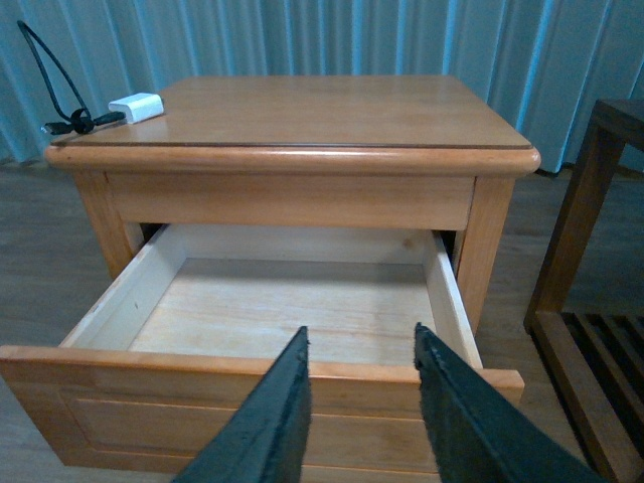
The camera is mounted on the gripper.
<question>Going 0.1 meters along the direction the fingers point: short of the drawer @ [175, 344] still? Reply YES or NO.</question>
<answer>YES</answer>
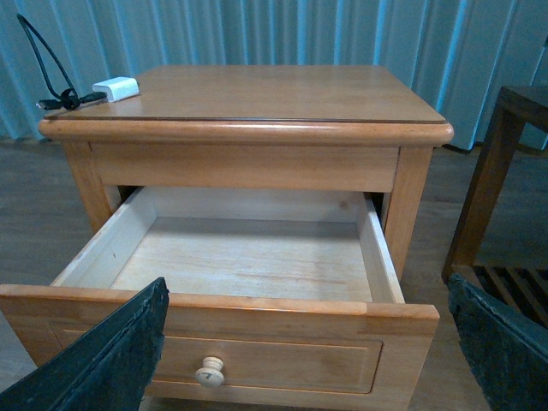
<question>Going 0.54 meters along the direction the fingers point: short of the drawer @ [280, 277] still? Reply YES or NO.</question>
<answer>NO</answer>
